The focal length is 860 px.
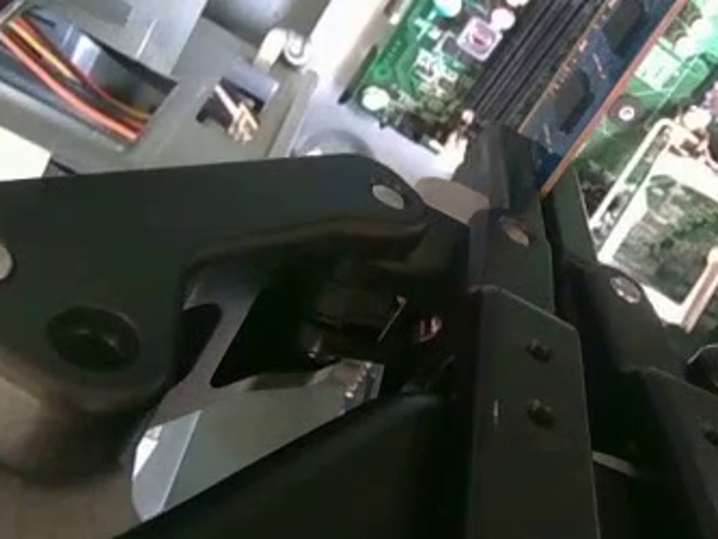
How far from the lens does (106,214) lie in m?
0.086

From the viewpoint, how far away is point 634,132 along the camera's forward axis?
28.0cm

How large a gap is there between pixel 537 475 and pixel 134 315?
0.037 meters

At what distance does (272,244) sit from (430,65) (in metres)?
0.198

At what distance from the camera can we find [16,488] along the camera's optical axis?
0.071 meters

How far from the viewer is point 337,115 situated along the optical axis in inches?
11.79

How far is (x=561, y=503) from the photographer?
0.072 m

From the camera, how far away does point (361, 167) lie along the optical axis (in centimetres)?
11.5

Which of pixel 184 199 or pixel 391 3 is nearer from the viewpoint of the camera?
pixel 184 199

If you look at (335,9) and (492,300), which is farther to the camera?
(335,9)

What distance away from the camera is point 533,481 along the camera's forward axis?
7.3cm

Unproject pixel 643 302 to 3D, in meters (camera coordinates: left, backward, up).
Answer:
(-0.041, -0.119, -0.005)

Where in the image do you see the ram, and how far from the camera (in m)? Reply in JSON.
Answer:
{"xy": [630, 24], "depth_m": 0.136}

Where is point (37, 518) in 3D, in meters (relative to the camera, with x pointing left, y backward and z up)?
(0.024, -0.069, -0.018)

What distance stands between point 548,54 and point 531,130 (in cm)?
12.1

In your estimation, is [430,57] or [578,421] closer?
[578,421]

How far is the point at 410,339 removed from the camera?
0.112 m

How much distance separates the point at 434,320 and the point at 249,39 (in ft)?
0.675
